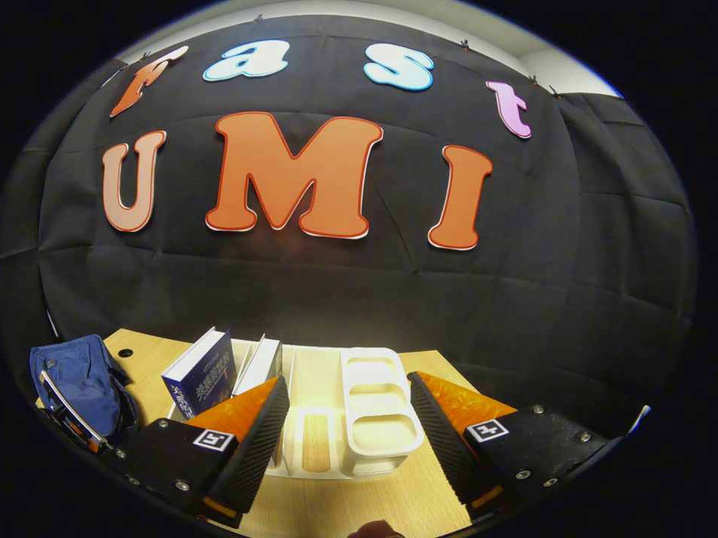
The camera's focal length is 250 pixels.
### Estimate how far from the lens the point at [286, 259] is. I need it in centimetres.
51.3 centimetres

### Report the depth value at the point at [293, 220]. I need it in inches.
18.7 inches

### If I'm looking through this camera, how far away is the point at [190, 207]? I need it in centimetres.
42.2 centimetres

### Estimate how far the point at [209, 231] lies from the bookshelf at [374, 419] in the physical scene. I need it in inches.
20.2 inches

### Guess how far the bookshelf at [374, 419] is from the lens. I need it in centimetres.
26.4 centimetres

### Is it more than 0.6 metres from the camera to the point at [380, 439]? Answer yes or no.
no

